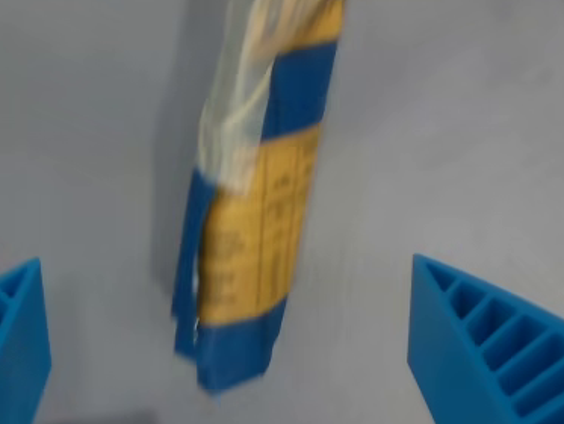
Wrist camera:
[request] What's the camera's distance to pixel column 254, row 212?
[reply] ~240 mm
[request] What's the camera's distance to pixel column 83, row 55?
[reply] ~257 mm
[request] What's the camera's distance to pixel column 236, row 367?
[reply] ~255 mm
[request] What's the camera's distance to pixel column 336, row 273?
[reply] ~283 mm
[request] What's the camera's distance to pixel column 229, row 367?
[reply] ~254 mm
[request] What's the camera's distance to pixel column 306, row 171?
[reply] ~254 mm
